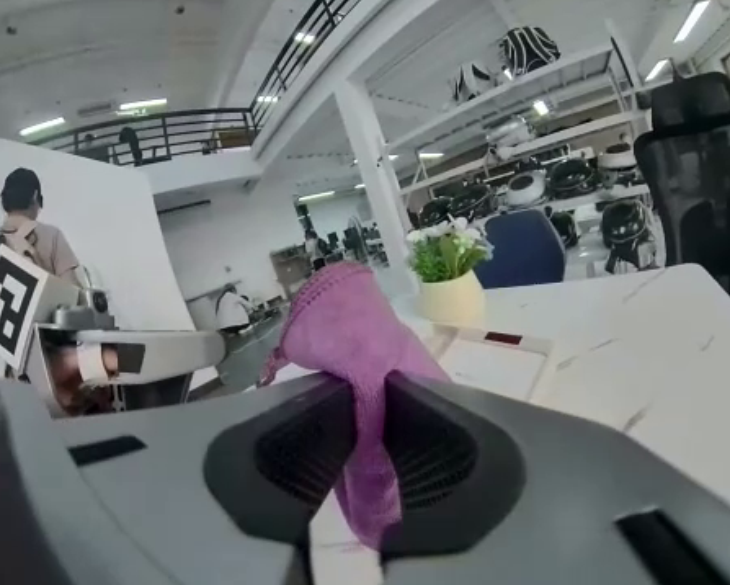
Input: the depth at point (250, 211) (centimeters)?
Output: about 473.0 centimeters
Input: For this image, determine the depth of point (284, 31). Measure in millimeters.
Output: about 3148 millimeters
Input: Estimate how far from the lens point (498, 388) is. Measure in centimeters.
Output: about 18.8 centimeters
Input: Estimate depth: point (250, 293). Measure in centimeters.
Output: about 477.0 centimeters
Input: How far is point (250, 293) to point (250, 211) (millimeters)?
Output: about 1699 millimeters
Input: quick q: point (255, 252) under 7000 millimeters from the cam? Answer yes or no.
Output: yes
